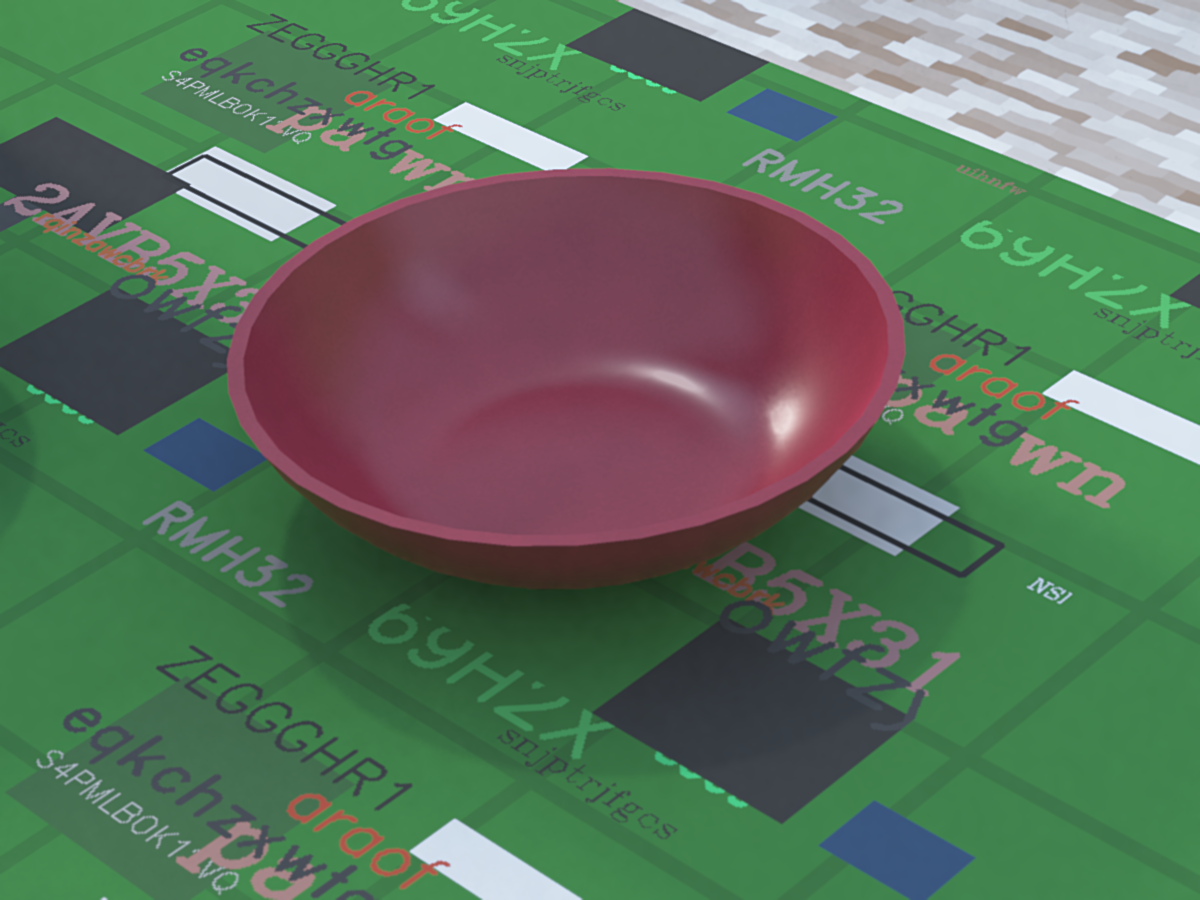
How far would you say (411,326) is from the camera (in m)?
0.601

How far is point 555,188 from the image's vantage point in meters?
0.610

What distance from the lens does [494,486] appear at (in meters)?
0.573

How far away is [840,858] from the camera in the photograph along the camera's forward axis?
19.43 inches

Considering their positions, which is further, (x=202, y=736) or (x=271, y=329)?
(x=271, y=329)

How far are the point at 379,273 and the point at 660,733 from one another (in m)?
0.126

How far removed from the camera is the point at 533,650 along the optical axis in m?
0.540

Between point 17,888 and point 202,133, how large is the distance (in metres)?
0.246

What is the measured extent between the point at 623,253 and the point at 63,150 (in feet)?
0.503

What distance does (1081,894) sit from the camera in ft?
1.590

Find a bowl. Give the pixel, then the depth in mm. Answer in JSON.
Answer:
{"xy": [567, 372], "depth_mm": 603}

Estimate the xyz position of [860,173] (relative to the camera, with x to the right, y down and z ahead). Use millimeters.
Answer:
(57, -60, 669)

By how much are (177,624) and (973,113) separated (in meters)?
1.588

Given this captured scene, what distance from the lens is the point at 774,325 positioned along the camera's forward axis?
1.944ft

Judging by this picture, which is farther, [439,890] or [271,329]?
[271,329]

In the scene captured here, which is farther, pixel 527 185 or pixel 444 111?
pixel 444 111

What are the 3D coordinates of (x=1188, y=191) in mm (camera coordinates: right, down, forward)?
(382, -168, 1987)

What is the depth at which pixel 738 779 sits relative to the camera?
0.510m
